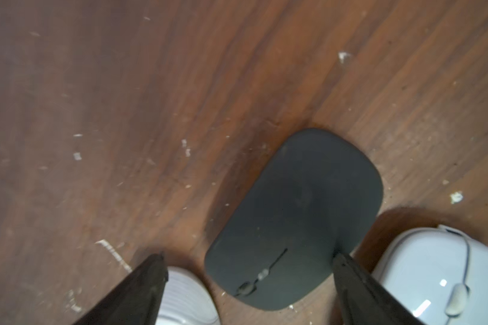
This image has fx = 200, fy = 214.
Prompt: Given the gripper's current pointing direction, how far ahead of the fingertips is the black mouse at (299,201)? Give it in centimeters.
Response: The black mouse at (299,201) is 2.0 cm ahead.

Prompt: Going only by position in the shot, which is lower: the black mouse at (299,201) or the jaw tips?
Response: In the shot, the jaw tips appear lower than the black mouse at (299,201).

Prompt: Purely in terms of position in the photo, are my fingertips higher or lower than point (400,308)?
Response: In the photo, the fingertips appear higher than point (400,308).

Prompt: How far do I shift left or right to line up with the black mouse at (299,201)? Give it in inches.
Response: Approximately 1.1 in right.

